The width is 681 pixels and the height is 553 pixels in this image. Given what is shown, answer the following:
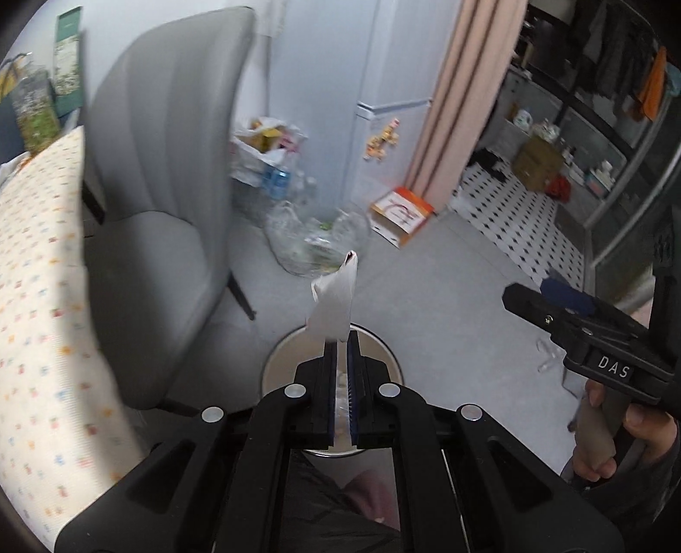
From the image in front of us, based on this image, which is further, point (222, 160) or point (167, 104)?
point (167, 104)

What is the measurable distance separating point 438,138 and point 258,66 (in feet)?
2.705

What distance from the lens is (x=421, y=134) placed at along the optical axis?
40.63 inches

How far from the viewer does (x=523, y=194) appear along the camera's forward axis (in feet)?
5.735

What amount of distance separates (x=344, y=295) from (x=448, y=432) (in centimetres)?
6.3

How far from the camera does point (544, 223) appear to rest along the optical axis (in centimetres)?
157.2

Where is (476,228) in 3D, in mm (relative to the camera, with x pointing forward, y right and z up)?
(1353, 771, 270)

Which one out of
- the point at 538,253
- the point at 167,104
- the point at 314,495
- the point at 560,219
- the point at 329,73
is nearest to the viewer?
the point at 314,495

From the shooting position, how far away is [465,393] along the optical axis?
0.838 m

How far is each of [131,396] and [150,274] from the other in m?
0.248

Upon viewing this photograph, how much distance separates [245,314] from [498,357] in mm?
1023

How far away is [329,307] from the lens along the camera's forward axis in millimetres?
105

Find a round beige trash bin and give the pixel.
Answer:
(281, 363)

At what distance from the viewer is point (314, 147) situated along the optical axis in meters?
0.941

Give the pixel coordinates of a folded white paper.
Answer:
(335, 294)

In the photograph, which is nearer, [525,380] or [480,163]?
[525,380]

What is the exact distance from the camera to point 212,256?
0.447 meters

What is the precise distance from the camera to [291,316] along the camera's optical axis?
91.6cm

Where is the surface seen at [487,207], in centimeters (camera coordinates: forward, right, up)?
(149.8, 96.0, 44.6)
